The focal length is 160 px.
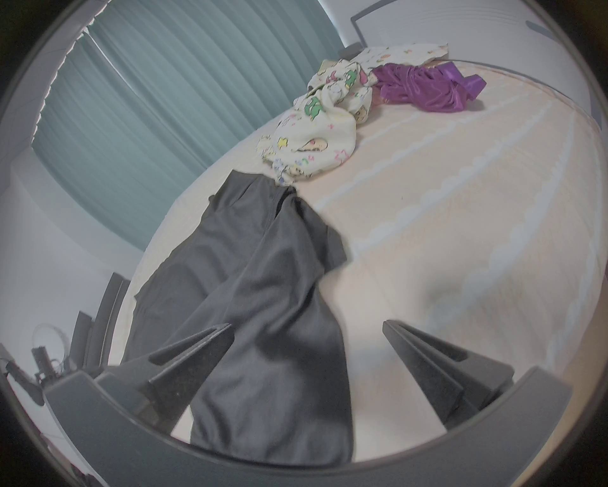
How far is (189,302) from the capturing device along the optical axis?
0.196 m

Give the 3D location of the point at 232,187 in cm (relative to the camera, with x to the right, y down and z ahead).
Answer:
(-15.2, -12.2, 32.8)

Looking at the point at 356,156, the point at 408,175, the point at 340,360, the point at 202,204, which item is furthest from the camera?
the point at 202,204

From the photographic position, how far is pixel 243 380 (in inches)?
4.00

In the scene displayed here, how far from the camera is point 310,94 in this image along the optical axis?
26.2 centimetres

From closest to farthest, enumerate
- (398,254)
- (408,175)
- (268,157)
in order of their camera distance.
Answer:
1. (398,254)
2. (408,175)
3. (268,157)

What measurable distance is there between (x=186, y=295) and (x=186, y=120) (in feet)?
5.353

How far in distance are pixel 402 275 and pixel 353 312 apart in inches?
1.68

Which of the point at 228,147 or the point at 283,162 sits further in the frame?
the point at 228,147

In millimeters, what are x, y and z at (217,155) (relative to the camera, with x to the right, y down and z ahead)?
(-815, -837, 1328)

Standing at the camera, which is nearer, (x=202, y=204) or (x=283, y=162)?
(x=283, y=162)

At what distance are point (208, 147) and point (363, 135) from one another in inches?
62.21

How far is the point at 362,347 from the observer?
3.53 inches

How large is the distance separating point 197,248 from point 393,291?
30.4 cm

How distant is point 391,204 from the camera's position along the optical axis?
13.7cm

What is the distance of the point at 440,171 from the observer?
0.415 ft

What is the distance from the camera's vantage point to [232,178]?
354 mm

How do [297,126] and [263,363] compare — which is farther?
[297,126]

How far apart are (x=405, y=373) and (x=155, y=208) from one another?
2.292 metres

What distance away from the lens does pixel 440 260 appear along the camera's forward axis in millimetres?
92

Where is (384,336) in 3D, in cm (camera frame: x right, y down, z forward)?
(5.0, 5.7, 8.7)

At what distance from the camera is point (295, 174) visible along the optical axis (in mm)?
215

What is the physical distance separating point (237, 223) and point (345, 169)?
0.176 m
